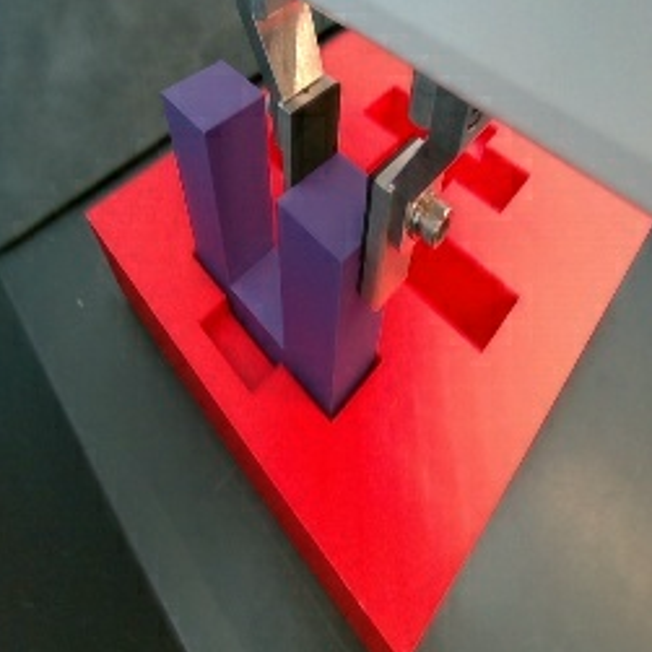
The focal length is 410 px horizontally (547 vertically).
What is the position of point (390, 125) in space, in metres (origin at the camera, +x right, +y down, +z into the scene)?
(0.047, -0.109, 0.297)

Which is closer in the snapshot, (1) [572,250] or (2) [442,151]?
(2) [442,151]

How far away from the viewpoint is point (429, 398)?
17.6cm

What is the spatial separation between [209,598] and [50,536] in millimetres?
71

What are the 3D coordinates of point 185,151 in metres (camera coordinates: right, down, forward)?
(-0.059, -0.055, 0.169)

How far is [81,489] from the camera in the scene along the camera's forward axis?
0.643 feet

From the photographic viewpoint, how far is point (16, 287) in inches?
10.78

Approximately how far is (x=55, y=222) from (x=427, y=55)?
0.322 metres

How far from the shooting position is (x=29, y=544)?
148 millimetres

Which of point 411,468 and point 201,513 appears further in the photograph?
point 201,513

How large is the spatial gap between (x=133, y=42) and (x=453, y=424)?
0.329 meters

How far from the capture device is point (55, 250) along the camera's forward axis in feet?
0.947

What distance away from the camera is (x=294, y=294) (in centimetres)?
15.1

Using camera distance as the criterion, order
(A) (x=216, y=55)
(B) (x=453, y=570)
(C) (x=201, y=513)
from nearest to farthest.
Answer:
(B) (x=453, y=570), (C) (x=201, y=513), (A) (x=216, y=55)

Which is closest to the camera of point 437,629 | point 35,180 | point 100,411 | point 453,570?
point 453,570

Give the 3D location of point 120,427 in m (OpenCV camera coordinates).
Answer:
(-0.116, 0.043, 0.227)

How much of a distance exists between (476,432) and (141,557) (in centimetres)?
16.3

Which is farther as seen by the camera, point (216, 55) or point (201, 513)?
point (216, 55)

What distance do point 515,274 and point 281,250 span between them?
0.129 meters

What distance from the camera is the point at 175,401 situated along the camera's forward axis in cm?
23.4

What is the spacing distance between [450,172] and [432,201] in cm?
18.5

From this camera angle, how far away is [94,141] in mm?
312

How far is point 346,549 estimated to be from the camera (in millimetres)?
149
